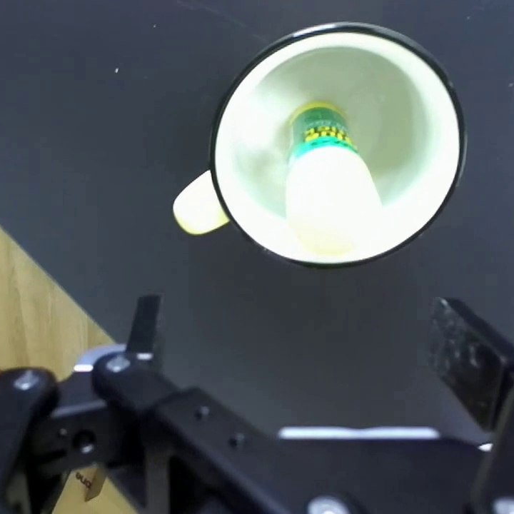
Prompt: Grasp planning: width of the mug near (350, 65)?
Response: ~9.4 centimetres

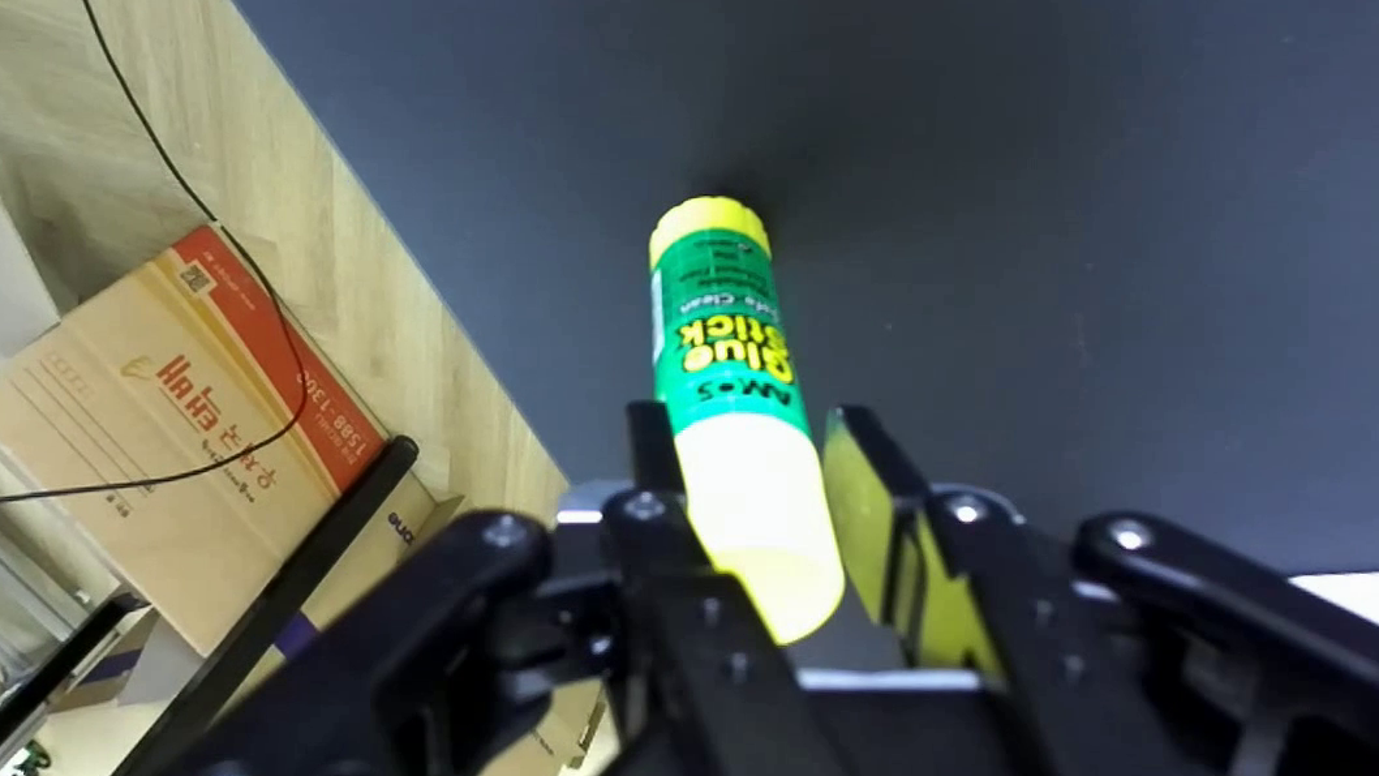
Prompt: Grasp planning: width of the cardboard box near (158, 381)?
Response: ~39.9 centimetres

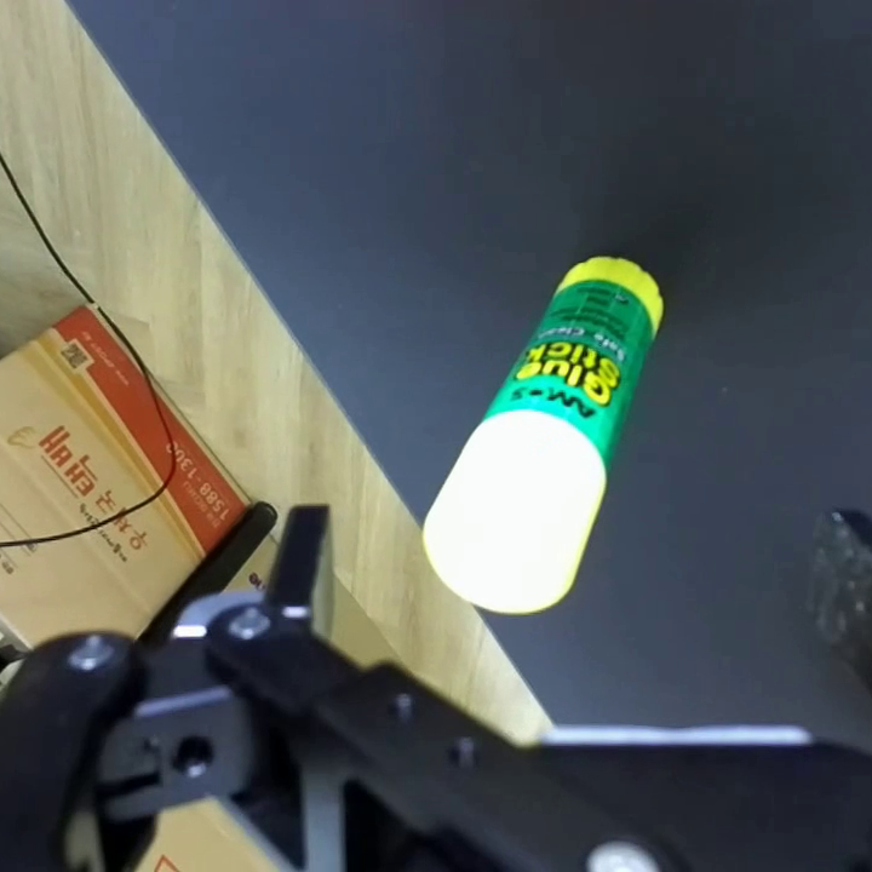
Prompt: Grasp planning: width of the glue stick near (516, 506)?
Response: ~2.7 centimetres

